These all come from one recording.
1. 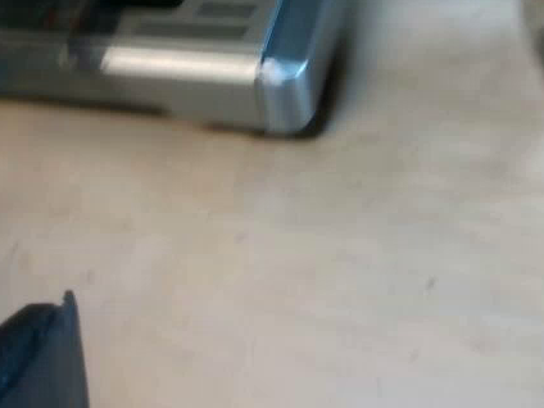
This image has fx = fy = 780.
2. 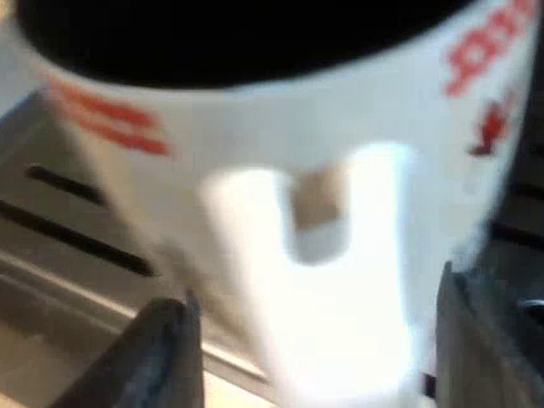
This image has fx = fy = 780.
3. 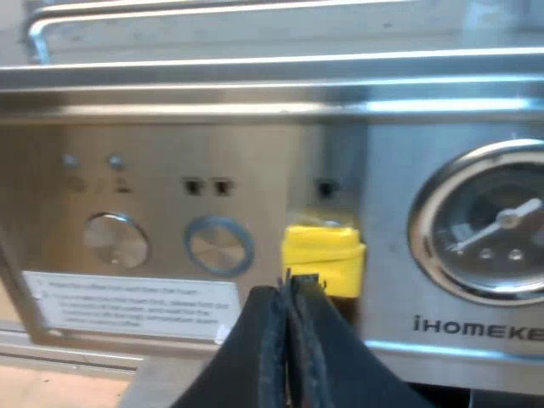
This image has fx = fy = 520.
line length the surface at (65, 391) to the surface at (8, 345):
9 centimetres
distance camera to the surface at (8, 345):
50 centimetres
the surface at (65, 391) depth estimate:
46 centimetres
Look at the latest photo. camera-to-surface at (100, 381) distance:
47 centimetres
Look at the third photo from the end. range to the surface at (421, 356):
37 centimetres
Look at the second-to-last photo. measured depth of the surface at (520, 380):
10 centimetres
